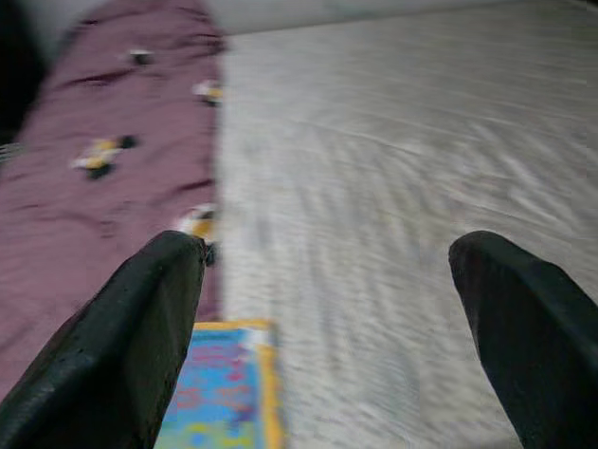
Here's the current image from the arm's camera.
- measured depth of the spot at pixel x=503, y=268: 8.0 centimeters
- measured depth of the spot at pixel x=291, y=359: 46.4 centimeters
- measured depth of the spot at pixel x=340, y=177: 69.6 centimeters
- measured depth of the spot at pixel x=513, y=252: 8.3 centimeters
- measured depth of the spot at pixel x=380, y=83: 95.2 centimeters
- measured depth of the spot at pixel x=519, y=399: 7.5 centimeters
